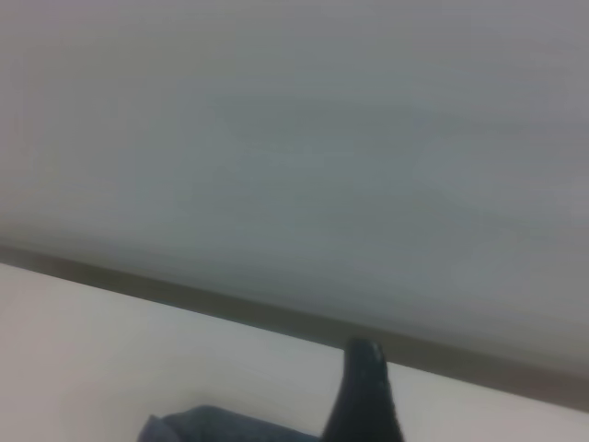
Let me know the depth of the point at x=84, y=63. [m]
about 0.560 m
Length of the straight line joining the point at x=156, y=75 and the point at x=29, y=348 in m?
about 0.404 m
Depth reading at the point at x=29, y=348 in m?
about 0.717 m
